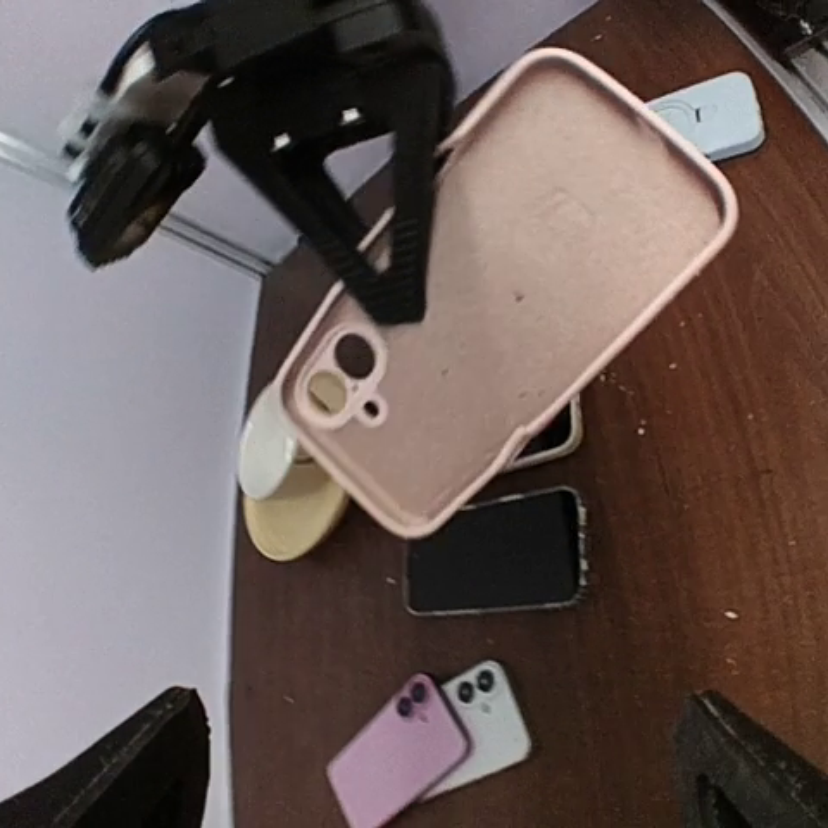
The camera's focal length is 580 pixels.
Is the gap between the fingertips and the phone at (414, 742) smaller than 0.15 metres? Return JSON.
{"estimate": false}
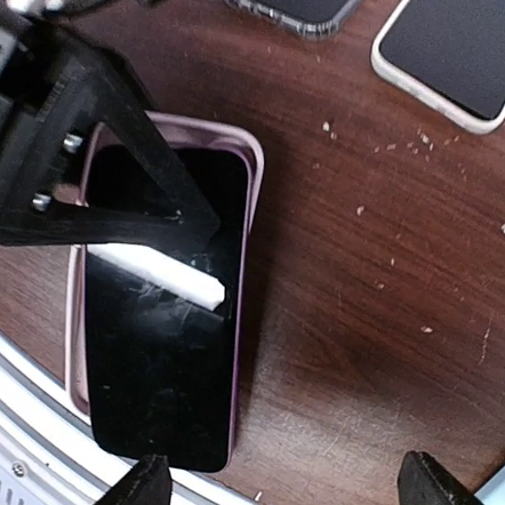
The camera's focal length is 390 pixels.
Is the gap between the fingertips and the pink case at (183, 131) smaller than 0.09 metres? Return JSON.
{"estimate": false}
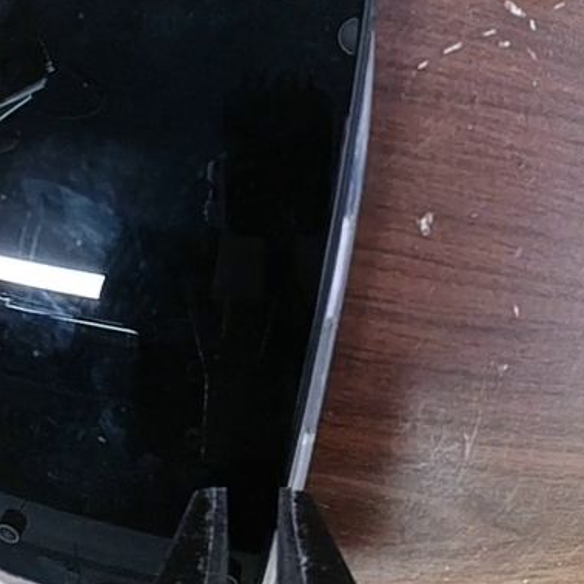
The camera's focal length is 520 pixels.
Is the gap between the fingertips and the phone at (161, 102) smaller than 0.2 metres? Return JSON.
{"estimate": true}
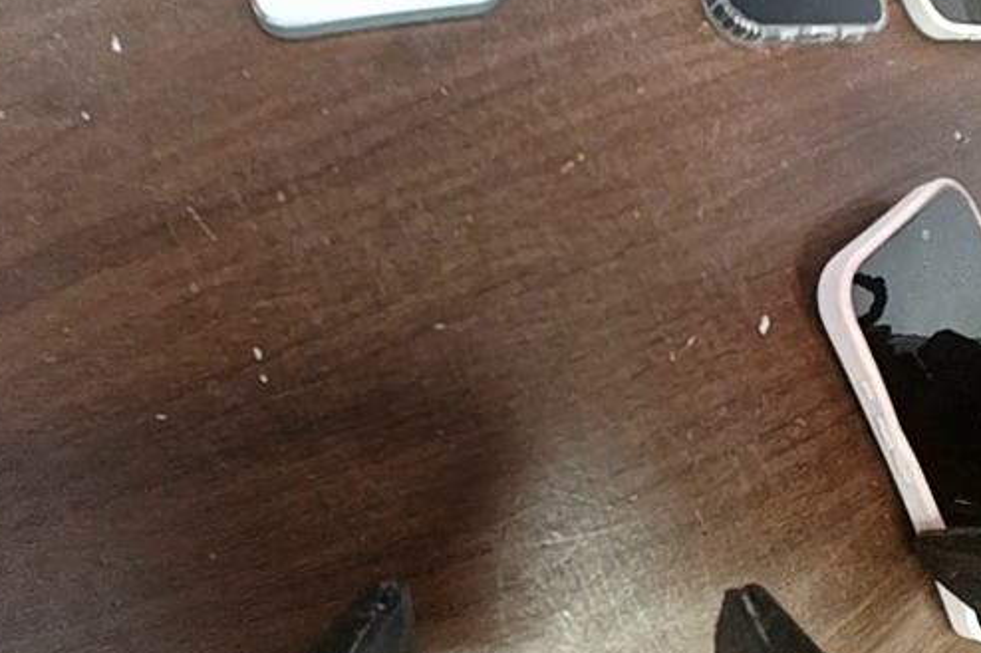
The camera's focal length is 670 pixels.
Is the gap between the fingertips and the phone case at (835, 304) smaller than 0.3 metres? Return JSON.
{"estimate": true}
